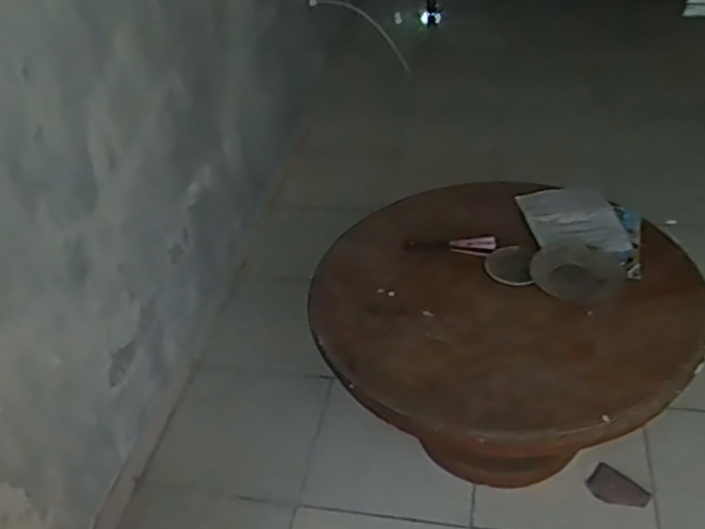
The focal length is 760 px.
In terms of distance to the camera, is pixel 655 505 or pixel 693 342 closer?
pixel 693 342

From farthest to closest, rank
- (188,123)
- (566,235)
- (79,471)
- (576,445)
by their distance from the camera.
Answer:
(188,123) > (566,235) > (79,471) > (576,445)

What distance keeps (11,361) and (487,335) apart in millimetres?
886

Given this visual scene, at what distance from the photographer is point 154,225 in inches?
69.97

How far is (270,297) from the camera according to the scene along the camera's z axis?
2228mm

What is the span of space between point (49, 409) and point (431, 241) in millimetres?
871

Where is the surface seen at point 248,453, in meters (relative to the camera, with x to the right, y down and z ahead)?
(-0.248, 0.451, 1.800)

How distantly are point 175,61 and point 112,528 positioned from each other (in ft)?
3.597

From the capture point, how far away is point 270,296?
7.303 ft

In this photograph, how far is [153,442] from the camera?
178.6 centimetres

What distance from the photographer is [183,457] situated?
1.774 meters

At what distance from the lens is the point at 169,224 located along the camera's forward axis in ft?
6.106

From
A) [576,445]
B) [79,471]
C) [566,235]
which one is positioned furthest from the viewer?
[566,235]

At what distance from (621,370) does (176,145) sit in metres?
1.161

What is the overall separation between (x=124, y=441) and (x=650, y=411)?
1110 millimetres

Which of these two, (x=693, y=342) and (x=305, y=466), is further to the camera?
(x=305, y=466)

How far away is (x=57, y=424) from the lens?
144.4 centimetres

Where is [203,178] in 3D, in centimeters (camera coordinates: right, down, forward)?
(-40.7, -23.5, 206.4)

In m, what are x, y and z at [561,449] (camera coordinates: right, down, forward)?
(0.380, 0.337, 1.375)

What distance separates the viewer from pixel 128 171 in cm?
163.6

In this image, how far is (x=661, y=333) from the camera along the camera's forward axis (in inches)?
58.93

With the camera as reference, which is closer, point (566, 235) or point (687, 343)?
point (687, 343)

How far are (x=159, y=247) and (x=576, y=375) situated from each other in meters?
1.000
